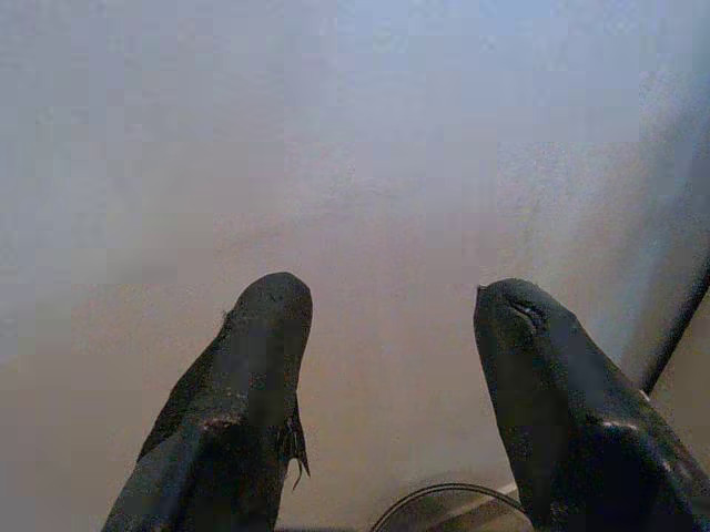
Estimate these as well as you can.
How far into the scene is the spot at pixel (250,511), counting from the camera in centimetres? Just the number.
Answer:
6.6
Which sits in front relative to the camera, the spot at pixel (225,420) or the spot at pixel (113,21)?
Answer:
spot at pixel (225,420)
What distance is the spot at pixel (198,364) from the camera at in centimetres? Just the number.
Answer:
7.0
Depth to the spot at pixel (193,391), please. I need it in centimetres. Just the number.
Answer:
6.5
For this image, determine the depth of the spot at pixel (255,339). I need it in centimetres. Just the number.
Answer:
7.4
Is distance camera to the spot at pixel (275,482) smaller than 10cm? Write 1 for yes and 0 for no.
Answer:
1
